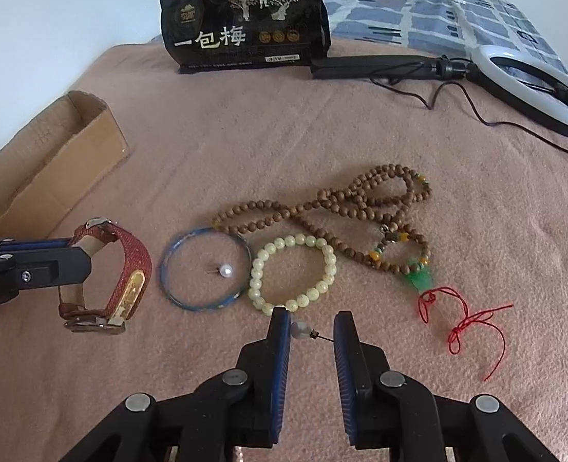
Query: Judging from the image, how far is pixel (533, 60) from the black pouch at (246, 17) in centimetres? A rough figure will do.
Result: Approx. 50 cm.
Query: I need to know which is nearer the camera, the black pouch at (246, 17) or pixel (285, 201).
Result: Pixel (285, 201).
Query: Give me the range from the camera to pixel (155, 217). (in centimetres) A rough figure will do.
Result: Approx. 26 cm.
